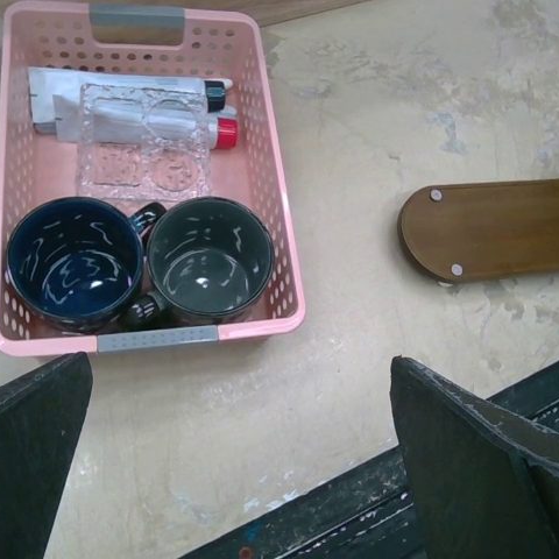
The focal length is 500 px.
Q: Would the gripper have to move left or right to meet the wooden board near (492, 230)?
A: right
Q: Distance of the pink basket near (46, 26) from the gripper fingertips in cm? Digits only.
A: 40.1
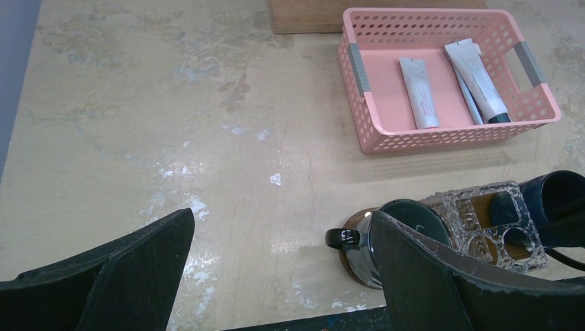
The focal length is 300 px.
Q: Would the gripper have to move left or right to meet the pink basket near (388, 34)?
A: right
Q: Distance of the dark blue mug near (553, 192) from the gripper fingertips in cm? Digits only.
A: 41.4
